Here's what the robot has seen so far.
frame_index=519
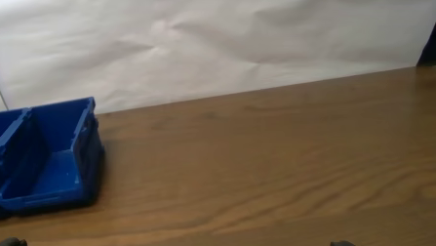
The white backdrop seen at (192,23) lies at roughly 55.5 cm from the camera.
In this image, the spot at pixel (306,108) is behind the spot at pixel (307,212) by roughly 21.5 cm.
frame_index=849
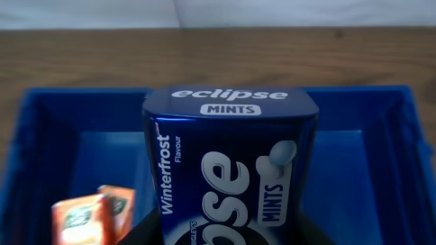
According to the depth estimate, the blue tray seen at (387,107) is 24.0 cm from the camera.
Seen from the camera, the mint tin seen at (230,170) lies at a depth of 6.3 cm.
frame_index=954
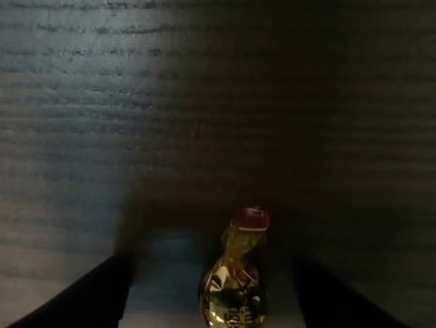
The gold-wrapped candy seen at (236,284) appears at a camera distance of 8.2 cm.
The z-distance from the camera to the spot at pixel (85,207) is 8.7 cm.
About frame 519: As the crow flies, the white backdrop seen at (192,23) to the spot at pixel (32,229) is 40.0 cm.
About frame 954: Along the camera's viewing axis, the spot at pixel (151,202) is 8.6 cm out.
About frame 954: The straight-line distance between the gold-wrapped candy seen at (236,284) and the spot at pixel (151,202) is 3.3 cm.
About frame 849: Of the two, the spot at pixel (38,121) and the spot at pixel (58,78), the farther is the spot at pixel (58,78).
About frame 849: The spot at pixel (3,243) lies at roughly 19.8 cm from the camera.
